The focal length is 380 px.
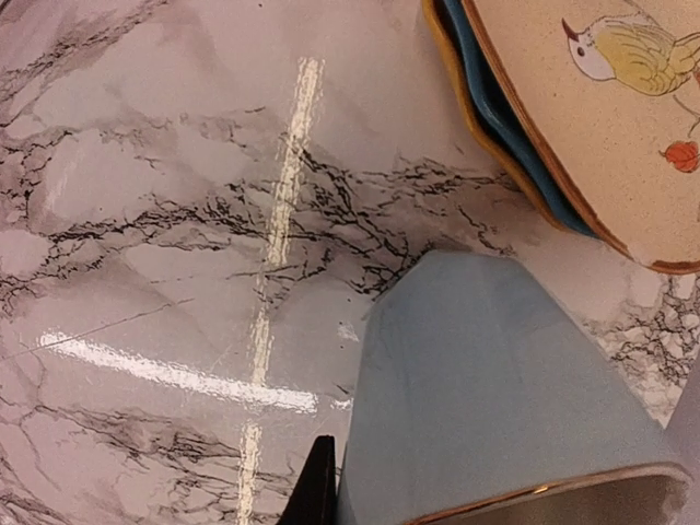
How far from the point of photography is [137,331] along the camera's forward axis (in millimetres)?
157

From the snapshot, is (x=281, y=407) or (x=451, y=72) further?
(x=281, y=407)

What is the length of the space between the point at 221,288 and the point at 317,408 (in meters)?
0.071

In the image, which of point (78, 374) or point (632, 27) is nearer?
point (632, 27)

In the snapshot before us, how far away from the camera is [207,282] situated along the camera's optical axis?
15.5 centimetres

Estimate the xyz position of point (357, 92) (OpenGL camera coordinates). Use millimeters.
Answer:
(7, 68, -144)

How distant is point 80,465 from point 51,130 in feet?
0.637

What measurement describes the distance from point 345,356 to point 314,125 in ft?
0.326

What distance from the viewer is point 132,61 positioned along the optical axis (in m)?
0.136

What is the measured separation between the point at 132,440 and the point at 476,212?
21.0cm

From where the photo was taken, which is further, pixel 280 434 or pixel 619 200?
pixel 280 434

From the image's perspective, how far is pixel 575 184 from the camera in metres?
0.099

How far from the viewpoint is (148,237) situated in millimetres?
150

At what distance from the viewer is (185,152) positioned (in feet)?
0.476

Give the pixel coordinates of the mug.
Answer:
(492, 383)

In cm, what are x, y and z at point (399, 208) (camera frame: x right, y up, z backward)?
(2.4, 2.1, -15.4)

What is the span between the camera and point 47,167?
141mm

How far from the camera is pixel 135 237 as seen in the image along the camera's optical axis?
15.0 centimetres
